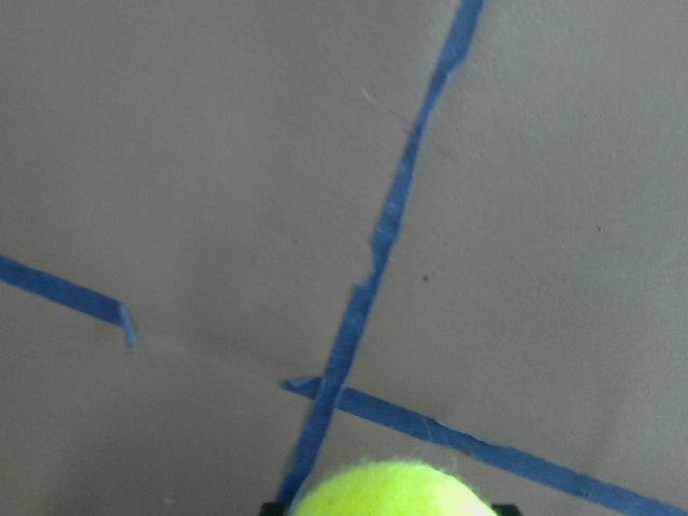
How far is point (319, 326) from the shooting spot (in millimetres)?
205

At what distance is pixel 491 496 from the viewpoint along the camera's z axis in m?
0.206

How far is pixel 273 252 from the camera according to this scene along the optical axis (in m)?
0.205

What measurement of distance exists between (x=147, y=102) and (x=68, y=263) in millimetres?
74

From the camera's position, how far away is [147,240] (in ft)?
0.672

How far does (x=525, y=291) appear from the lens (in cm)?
20.6

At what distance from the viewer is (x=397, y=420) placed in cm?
20.5

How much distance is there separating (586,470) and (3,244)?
0.849 feet

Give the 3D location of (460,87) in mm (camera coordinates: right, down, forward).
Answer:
(48, -70, 206)

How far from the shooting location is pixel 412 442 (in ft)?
0.674

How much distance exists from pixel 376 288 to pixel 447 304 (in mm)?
30

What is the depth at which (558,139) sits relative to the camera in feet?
0.676

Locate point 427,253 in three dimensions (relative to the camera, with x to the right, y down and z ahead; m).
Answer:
(0.034, -0.001, 0.206)

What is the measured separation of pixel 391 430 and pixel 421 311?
0.051 metres

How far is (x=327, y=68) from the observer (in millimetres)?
205

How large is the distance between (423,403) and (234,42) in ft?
0.552

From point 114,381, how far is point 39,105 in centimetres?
11.8

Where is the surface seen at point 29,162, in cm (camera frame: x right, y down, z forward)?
(-13.0, -3.9, 20.5)
